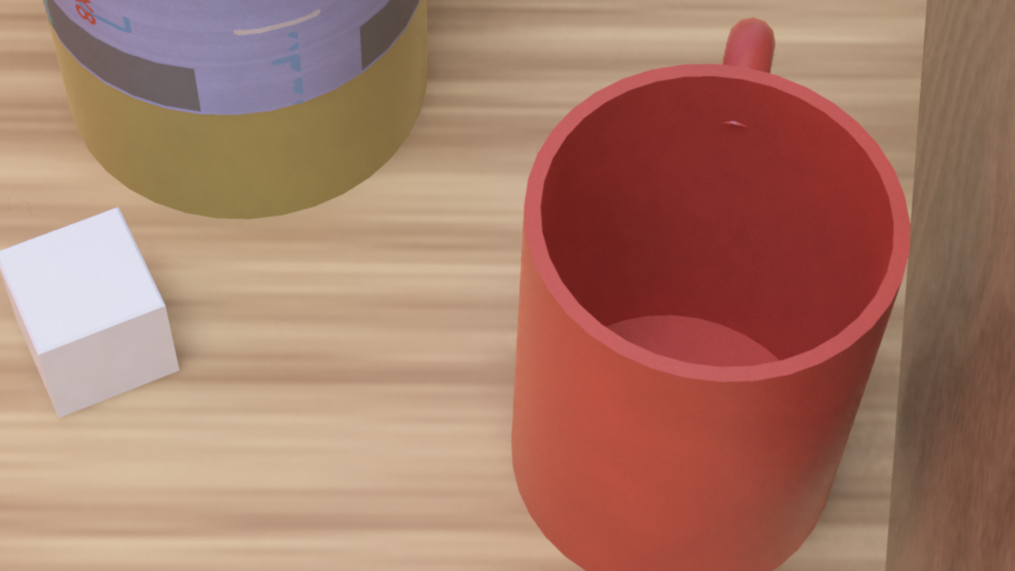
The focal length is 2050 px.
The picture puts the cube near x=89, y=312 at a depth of 0.432 m.
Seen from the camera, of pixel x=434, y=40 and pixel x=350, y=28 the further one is pixel x=434, y=40.
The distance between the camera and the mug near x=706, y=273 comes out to 0.447 m.
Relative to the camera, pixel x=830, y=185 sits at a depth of 0.400 m.
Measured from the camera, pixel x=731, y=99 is 0.396 m away.
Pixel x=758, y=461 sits 0.382 m from the camera.
